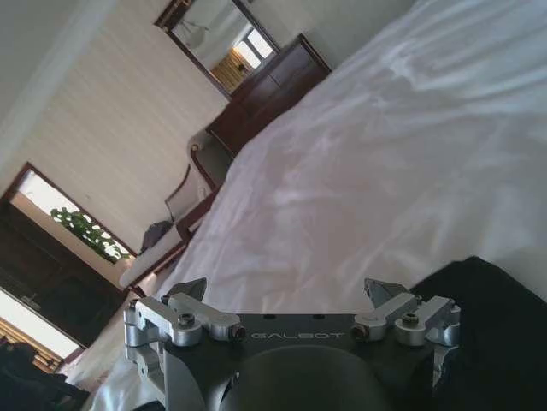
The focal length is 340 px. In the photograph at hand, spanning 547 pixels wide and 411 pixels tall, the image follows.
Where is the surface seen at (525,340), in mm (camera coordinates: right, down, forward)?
(120, 62, 156)

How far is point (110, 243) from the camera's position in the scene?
15.518 ft

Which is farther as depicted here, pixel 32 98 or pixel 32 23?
pixel 32 98

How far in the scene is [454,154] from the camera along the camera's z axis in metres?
0.33

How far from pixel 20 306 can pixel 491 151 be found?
4.99m

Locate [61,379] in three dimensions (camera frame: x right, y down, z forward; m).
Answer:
(-1.760, 1.447, 2.806)

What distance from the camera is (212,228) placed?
852mm

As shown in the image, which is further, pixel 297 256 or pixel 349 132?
pixel 349 132

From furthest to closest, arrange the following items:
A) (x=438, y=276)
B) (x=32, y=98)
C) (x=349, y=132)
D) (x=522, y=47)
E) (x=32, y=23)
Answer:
1. (x=32, y=98)
2. (x=32, y=23)
3. (x=349, y=132)
4. (x=522, y=47)
5. (x=438, y=276)

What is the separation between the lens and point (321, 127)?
0.76 m

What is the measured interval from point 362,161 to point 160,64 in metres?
3.43

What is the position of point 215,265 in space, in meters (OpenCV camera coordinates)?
(-0.083, 0.088, 0.515)

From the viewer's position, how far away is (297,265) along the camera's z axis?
37.6cm

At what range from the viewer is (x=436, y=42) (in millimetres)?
554

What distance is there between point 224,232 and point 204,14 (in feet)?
9.97

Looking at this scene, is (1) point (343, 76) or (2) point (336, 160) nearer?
(2) point (336, 160)

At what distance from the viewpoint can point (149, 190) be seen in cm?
396.2

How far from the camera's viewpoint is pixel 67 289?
435.3 cm

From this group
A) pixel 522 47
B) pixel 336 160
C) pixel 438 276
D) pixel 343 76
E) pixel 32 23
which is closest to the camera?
pixel 438 276

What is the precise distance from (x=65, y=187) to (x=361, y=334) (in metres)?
4.72

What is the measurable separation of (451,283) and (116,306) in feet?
16.98

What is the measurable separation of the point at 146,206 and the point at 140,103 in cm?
122.4

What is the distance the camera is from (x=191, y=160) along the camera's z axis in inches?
116.32
